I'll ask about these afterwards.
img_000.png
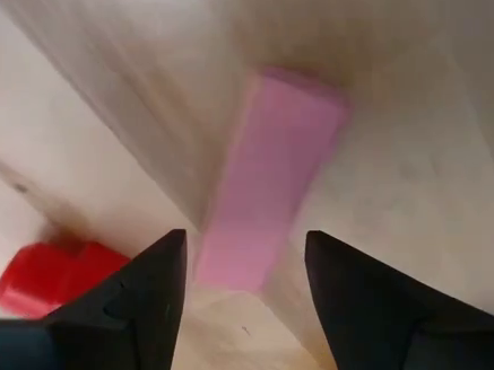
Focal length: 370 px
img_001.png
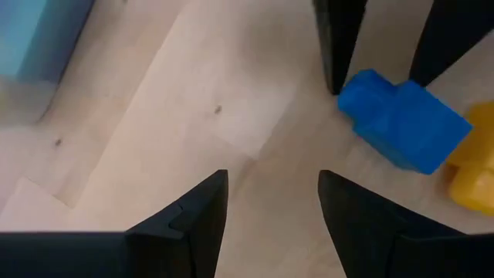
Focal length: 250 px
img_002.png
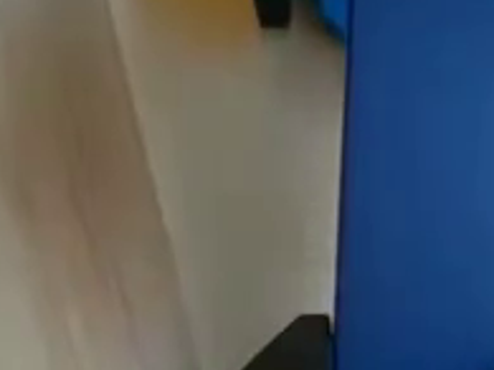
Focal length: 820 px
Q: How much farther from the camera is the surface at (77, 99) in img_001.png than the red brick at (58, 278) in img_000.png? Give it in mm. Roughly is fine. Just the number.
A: 49
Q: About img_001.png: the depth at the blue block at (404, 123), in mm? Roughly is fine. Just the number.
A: 121
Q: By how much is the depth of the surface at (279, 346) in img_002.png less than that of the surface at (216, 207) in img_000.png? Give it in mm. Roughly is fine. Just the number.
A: 26
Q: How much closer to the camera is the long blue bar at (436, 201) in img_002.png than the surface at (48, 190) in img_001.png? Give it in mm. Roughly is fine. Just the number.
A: 77
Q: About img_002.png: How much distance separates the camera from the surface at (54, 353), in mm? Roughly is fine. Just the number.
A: 135
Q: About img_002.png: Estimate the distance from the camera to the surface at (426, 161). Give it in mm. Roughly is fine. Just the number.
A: 99
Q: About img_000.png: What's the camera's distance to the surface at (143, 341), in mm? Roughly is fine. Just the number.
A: 62
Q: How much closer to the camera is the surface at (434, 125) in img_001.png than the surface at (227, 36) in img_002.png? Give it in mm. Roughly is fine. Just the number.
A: 46
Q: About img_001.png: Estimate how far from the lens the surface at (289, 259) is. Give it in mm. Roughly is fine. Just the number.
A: 159
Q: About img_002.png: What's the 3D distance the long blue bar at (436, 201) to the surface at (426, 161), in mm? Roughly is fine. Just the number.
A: 5
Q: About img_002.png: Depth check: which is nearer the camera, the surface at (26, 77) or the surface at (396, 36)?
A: surface at (396, 36)
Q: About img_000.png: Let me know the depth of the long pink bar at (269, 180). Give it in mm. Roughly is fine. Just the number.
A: 113
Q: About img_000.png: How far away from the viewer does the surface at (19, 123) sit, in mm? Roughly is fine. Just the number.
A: 112
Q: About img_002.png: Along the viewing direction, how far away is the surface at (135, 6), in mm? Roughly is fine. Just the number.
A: 163
